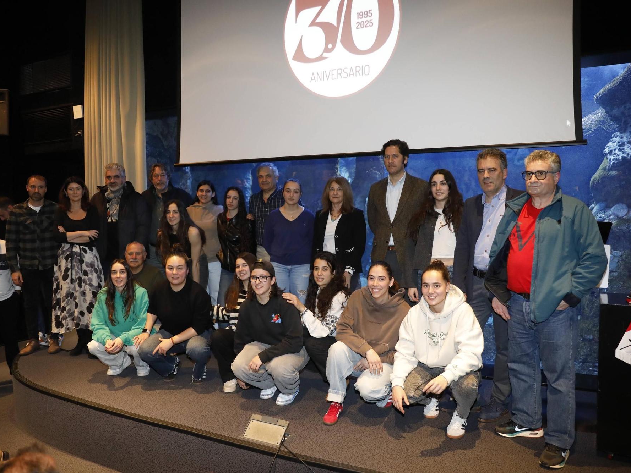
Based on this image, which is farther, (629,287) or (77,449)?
(629,287)

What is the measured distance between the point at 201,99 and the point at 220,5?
90 centimetres

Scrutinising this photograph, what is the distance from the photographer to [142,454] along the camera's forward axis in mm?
2627

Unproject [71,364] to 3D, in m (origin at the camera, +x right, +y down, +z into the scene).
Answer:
(-1.88, 0.99, 3.65)

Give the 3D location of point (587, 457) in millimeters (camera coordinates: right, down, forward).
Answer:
(1286, 1049, 2311)

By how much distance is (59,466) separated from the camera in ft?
8.83

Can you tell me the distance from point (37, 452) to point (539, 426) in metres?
2.25

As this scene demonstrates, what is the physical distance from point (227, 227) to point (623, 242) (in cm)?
300

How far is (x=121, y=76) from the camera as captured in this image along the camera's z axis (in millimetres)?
5201

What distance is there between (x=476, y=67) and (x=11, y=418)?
4177mm

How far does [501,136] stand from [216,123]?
8.55ft

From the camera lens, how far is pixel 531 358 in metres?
2.45

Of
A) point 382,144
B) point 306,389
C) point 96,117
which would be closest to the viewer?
point 306,389

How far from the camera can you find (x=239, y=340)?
314cm

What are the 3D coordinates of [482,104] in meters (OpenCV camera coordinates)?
(1.22, -0.96, 3.55)

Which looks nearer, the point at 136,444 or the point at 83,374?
the point at 136,444

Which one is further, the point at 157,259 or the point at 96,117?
the point at 96,117

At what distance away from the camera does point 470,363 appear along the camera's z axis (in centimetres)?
246

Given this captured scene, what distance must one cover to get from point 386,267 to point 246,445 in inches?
49.1

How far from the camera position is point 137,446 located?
104 inches

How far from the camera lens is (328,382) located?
2969mm

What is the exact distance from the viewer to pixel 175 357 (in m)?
3.34

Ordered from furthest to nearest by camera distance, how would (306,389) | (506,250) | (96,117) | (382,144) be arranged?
(96,117) → (382,144) → (306,389) → (506,250)
